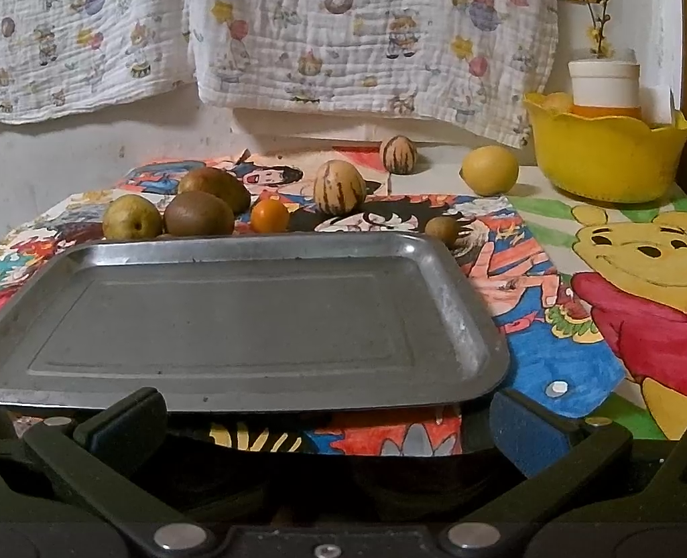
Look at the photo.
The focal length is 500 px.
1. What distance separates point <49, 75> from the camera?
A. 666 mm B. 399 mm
A
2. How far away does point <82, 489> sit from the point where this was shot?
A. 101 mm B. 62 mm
B
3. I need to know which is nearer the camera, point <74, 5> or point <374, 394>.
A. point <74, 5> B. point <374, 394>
B
